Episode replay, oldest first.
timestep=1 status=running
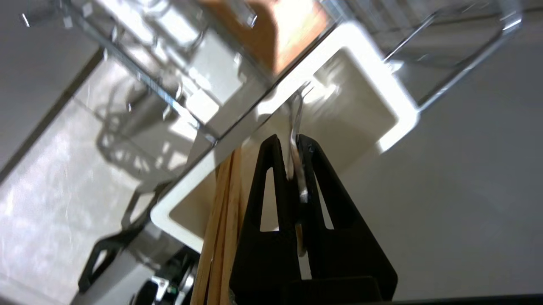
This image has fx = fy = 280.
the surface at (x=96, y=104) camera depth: 73 centimetres
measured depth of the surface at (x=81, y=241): 81 centimetres
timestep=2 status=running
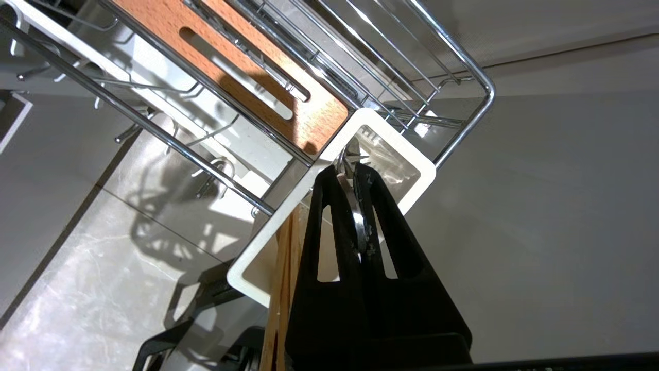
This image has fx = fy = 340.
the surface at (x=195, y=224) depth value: 85 centimetres
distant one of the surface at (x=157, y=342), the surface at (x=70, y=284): The surface at (x=70, y=284)
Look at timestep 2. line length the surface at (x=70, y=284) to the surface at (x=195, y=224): 33 centimetres
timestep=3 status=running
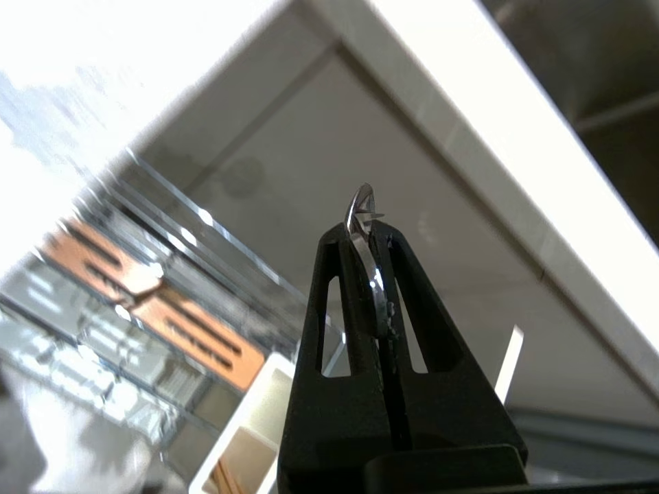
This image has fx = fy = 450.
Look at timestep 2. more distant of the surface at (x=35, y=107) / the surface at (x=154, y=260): The surface at (x=154, y=260)
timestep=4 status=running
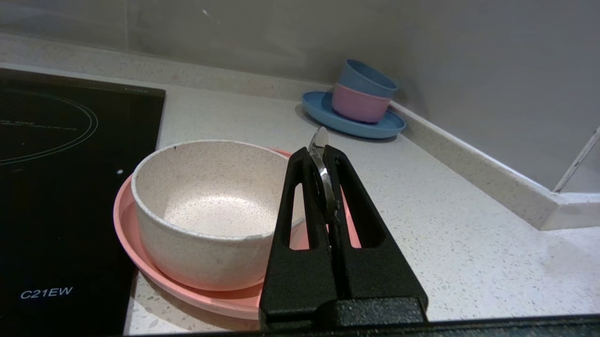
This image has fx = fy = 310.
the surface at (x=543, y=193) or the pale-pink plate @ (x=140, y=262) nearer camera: The pale-pink plate @ (x=140, y=262)
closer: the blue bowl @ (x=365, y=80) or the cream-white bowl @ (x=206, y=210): The cream-white bowl
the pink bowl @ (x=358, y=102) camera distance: 58 centimetres
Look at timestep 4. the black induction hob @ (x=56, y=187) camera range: 24 centimetres
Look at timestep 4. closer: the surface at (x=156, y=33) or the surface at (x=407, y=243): The surface at (x=407, y=243)
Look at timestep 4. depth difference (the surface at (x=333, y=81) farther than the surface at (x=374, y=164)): 24 centimetres
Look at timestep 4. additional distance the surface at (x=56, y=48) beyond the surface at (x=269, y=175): 25 centimetres
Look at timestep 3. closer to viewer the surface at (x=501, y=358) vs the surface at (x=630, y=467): The surface at (x=501, y=358)
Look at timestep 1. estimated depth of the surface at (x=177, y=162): 80 centimetres
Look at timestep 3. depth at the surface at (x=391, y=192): 45 centimetres
